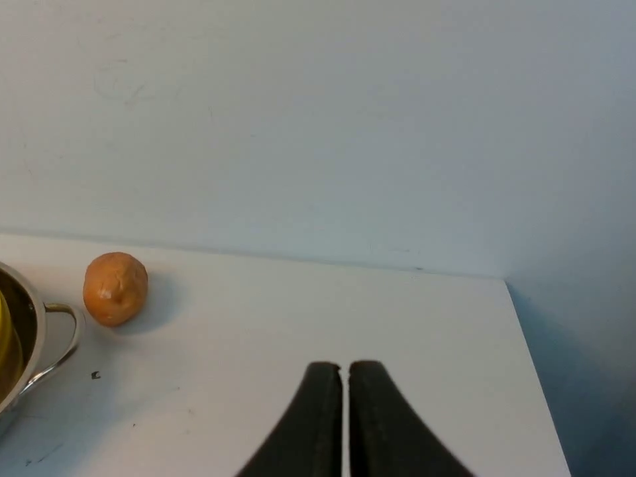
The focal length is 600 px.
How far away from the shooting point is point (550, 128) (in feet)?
1.892

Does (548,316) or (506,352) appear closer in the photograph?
(506,352)

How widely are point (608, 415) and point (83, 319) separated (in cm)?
73.1

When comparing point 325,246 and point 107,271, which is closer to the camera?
point 107,271

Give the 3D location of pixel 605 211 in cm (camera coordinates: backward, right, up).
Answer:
(-63.5, 30.1, 2.9)

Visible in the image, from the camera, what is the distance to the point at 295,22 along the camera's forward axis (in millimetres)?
523

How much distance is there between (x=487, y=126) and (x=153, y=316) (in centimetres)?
37.5

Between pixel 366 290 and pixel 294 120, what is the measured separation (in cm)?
20.6

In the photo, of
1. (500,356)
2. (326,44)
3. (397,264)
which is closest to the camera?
(326,44)

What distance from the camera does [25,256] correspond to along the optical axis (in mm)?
659

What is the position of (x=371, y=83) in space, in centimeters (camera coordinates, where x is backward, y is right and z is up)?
(-55.6, 5.0, 14.3)

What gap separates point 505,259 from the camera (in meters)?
0.685

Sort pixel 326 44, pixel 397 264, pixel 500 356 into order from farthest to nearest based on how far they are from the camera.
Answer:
pixel 397 264 → pixel 500 356 → pixel 326 44

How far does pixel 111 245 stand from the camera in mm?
692

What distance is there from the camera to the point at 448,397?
567mm

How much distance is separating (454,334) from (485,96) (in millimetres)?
245

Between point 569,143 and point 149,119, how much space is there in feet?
1.344

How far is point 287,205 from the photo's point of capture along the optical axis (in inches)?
25.66

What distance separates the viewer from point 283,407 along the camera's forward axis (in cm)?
53.6

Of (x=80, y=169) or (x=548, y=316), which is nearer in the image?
(x=80, y=169)

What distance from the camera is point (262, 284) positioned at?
65.5cm

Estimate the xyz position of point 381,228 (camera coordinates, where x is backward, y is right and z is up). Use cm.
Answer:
(-66.6, 7.0, 1.1)

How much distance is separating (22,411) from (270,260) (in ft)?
0.971
